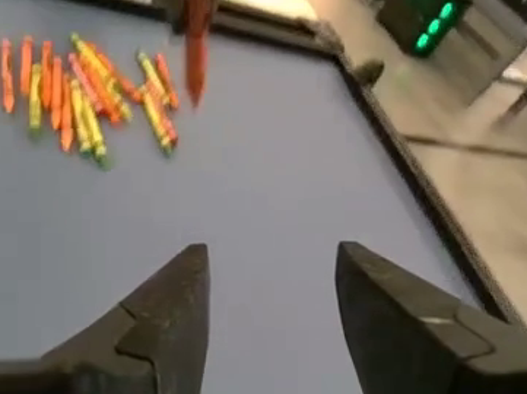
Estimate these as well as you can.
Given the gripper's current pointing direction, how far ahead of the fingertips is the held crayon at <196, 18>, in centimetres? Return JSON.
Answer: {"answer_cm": 7.9}
